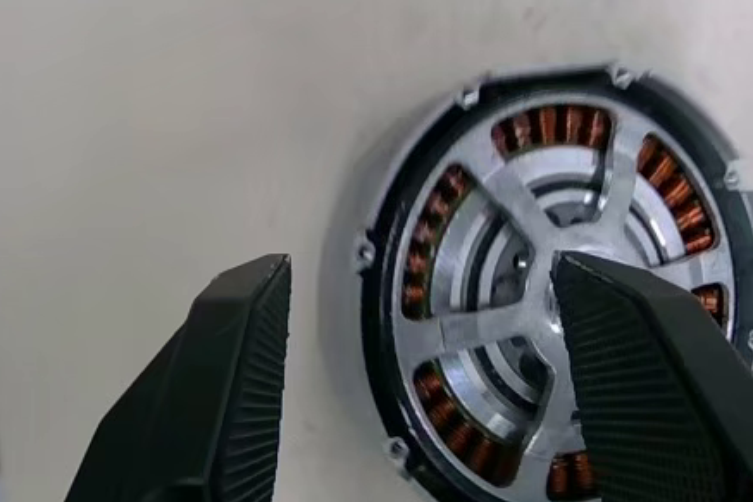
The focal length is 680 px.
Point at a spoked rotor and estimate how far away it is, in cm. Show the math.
Location: (490, 340)
Opposite edges: (389, 460), (703, 111)
Size in pixels = √((703 − 389)² + (460 − 111)²) = 469 px
Physical size ≈ 9.6 cm
Distance from the camera = focal length × physical size ÷ size in pixels = 680 × 9.6 ÷ 469 = 13.9 cm
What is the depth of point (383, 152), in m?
0.146
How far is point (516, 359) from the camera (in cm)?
13.5
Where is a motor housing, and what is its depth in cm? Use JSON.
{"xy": [386, 302], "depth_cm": 13.1}
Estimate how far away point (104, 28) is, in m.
0.132
